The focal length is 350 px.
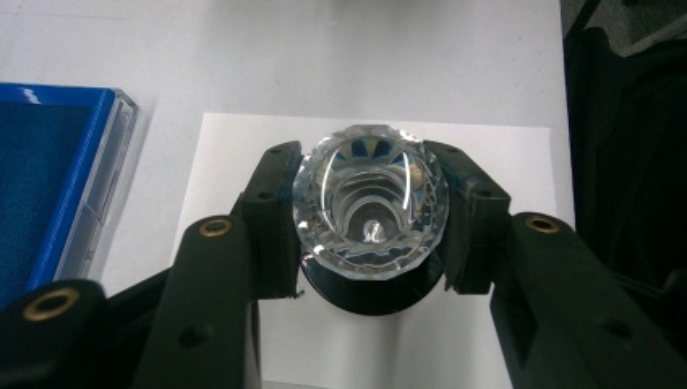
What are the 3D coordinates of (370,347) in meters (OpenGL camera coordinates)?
(0.009, -0.054, -0.124)

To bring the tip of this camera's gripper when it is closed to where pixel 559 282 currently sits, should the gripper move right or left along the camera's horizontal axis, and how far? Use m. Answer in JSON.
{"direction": "right", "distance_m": 0.031}

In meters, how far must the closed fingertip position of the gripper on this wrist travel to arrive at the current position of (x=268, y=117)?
0.068

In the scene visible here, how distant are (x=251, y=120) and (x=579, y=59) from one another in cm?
20.6

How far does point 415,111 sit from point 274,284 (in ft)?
0.333

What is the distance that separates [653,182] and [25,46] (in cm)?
31.9

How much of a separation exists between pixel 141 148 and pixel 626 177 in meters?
0.231

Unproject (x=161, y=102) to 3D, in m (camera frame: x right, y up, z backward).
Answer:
(-0.084, 0.043, -0.161)

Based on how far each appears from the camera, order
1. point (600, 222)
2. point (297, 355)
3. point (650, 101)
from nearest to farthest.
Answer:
point (297, 355)
point (600, 222)
point (650, 101)

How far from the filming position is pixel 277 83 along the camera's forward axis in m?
0.160

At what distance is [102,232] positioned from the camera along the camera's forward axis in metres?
0.144

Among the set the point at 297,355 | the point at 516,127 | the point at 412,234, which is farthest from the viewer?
the point at 516,127

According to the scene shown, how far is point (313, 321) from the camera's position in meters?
0.128

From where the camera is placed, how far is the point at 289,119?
0.154 metres

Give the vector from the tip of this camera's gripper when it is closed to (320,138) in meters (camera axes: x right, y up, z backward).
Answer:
(-0.015, 0.019, -0.042)

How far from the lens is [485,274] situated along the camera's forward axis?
8.2 centimetres

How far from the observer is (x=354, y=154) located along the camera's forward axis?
0.078 meters

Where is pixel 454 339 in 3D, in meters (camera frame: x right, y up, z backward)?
(0.039, -0.051, -0.123)

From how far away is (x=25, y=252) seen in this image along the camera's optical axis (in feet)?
0.423

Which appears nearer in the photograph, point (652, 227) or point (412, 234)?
point (412, 234)

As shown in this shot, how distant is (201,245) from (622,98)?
0.238 m

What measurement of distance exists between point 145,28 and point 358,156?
16.1cm

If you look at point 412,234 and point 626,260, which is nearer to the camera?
point 412,234

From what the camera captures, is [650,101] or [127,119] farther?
[650,101]

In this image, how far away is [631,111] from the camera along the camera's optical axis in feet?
0.632

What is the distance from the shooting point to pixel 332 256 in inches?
2.96

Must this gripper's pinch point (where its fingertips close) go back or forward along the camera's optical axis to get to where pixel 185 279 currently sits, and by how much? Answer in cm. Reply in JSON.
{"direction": "back", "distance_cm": 4.9}
